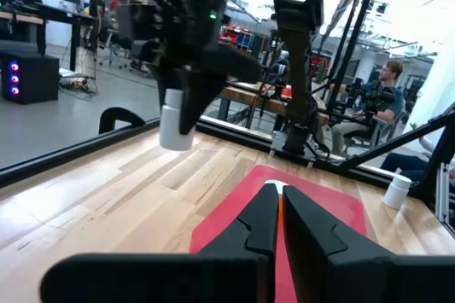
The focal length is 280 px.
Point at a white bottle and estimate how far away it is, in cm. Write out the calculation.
Location: (174, 141)
Endpoints: (177, 90), (177, 150)
Span in the image = 150 - 90 = 60 px
Actual span ≈ 7.3 cm
Depth = focal length * actual span / span in the image = 280 * 7.3 / 60 = 34.1 cm
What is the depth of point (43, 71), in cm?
284.6
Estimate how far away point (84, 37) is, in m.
3.724
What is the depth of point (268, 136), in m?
0.832
